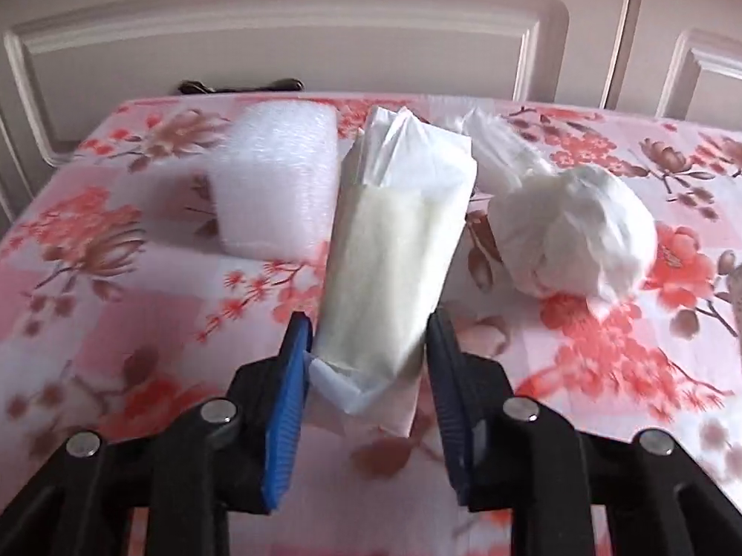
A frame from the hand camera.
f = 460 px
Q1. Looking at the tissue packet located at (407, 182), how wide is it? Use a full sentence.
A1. The estimated width of the tissue packet located at (407, 182) is 1.2 in.

